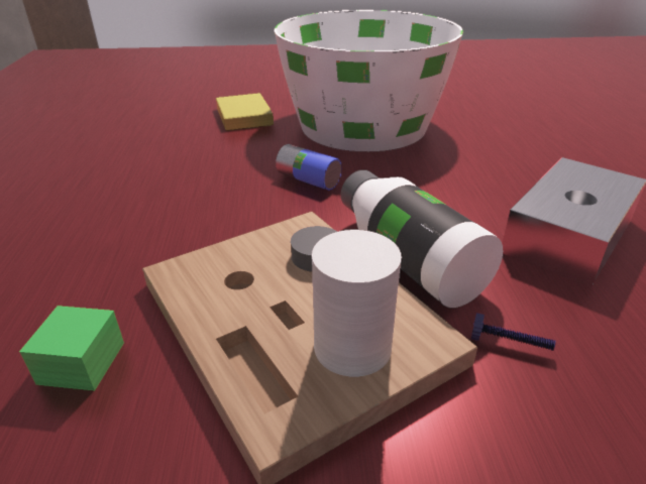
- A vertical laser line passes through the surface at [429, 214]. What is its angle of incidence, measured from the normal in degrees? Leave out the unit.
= 14
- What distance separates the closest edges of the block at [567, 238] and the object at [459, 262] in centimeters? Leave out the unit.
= 3.3
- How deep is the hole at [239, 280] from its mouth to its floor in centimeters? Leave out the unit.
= 1.0
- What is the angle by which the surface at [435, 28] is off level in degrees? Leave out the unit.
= 82
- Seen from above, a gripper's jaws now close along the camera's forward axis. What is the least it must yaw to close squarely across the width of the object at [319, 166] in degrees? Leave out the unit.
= 36
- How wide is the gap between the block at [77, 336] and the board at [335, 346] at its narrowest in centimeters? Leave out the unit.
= 2.5
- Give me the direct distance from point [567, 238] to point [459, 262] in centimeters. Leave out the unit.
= 8.2
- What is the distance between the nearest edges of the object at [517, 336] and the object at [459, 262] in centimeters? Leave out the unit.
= 1.6
